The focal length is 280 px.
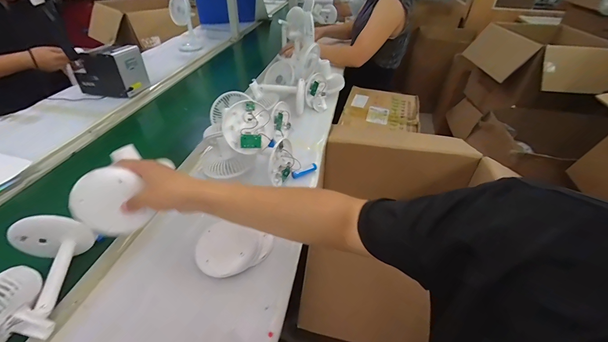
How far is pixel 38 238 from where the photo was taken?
18.13 inches

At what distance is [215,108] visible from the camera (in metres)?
0.788

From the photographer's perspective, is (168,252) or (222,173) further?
(222,173)

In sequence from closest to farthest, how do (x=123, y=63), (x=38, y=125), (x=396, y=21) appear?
1. (x=38, y=125)
2. (x=123, y=63)
3. (x=396, y=21)

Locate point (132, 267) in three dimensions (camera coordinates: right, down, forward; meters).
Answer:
(-0.325, 0.182, 0.529)

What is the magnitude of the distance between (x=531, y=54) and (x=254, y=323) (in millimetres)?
1515

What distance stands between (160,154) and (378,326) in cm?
97.2

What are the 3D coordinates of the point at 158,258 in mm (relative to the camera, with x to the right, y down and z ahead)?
(-293, 175, 563)

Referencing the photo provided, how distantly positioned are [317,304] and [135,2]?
79.35 inches

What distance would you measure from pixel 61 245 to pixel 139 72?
0.729 m

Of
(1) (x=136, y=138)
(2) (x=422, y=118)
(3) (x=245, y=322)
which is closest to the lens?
(3) (x=245, y=322)

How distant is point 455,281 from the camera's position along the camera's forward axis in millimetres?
261

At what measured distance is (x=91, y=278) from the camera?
477 millimetres

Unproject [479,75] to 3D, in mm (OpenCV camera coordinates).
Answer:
(1109, -600, 1766)

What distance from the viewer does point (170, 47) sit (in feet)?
4.763

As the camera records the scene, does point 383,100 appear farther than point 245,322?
Yes

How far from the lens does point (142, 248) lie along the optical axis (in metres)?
0.552

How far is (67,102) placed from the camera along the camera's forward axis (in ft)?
3.045

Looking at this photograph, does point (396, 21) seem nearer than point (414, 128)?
No

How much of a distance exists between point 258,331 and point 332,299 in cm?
22.5

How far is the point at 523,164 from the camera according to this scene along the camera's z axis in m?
1.097

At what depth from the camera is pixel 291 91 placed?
0.868 metres

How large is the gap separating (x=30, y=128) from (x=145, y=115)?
1.060 feet
